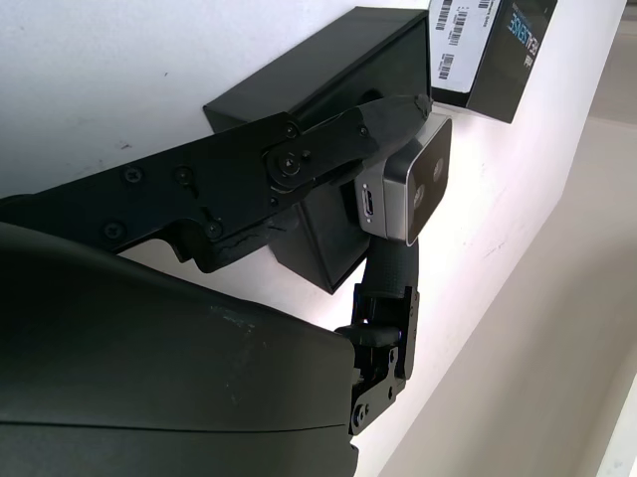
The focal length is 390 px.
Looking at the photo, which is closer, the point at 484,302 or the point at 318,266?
the point at 318,266

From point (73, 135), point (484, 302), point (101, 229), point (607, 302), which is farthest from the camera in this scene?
point (607, 302)

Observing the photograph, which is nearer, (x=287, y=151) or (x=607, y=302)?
(x=287, y=151)

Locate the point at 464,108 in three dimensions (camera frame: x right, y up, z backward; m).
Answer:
(0.085, 0.081, -0.240)

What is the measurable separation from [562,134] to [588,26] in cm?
21.0

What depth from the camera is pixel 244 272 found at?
0.629ft

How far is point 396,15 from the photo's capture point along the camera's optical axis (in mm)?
173

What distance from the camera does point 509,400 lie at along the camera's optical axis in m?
0.91

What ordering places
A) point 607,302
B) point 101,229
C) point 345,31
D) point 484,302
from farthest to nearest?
point 607,302
point 484,302
point 345,31
point 101,229

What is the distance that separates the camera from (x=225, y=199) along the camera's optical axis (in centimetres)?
8.3

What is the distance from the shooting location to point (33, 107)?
0.11 meters

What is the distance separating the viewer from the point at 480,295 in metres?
0.69

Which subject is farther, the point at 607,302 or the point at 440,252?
the point at 607,302

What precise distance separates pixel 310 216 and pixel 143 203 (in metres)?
0.09

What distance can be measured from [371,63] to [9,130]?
0.393 feet

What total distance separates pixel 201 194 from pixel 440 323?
20.62 inches

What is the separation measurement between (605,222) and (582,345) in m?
0.36

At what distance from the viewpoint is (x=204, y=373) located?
0.07m

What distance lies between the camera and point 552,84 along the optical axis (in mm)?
551

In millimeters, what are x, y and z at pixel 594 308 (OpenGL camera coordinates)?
(700, -181, -1013)

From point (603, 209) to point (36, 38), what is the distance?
1.31m

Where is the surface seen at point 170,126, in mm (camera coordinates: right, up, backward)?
(-58, 42, -144)

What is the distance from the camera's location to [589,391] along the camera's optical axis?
93.0 cm
